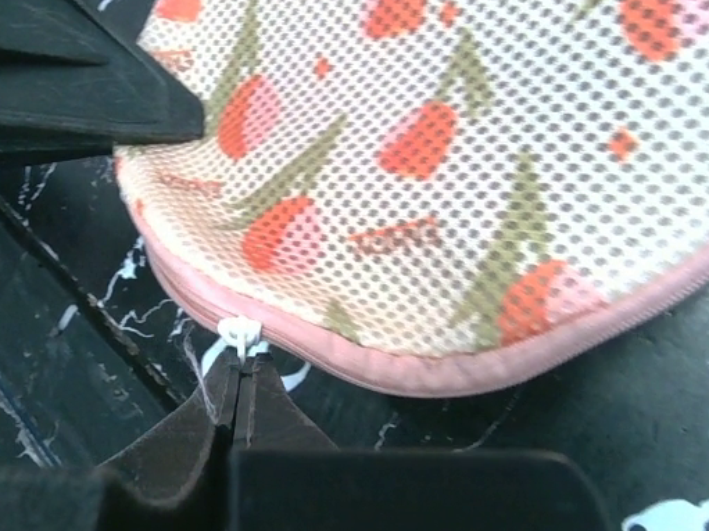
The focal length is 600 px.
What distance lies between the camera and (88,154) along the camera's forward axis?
7.54 inches

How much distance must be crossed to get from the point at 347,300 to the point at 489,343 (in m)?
0.034

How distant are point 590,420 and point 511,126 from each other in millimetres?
90

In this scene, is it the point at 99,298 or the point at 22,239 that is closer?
the point at 99,298

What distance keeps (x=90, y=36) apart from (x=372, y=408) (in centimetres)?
14.9

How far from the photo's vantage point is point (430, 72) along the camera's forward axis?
0.514 ft

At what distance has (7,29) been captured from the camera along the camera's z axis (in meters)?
0.168

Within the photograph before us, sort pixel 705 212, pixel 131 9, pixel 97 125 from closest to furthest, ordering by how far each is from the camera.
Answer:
pixel 705 212, pixel 97 125, pixel 131 9

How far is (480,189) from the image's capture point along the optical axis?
5.62 inches

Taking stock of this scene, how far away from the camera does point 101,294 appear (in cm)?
26.4

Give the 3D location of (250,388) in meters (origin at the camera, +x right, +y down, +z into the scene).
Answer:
(-0.020, 0.024, 0.112)

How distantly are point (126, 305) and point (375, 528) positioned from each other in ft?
0.814

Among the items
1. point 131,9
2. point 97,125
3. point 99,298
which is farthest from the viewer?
point 131,9

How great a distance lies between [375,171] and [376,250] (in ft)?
0.073

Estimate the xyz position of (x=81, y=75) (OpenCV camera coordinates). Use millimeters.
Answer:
(-83, -58, 175)

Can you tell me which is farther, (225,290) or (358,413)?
(358,413)

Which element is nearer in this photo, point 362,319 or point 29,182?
point 362,319

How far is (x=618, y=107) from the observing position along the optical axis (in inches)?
5.36

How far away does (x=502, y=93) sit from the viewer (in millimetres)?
146

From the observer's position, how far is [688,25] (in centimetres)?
13.3

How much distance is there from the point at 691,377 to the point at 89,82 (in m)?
0.190

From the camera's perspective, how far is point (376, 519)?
0.031 meters

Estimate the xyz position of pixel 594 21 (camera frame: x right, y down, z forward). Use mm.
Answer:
(51, -53, 140)
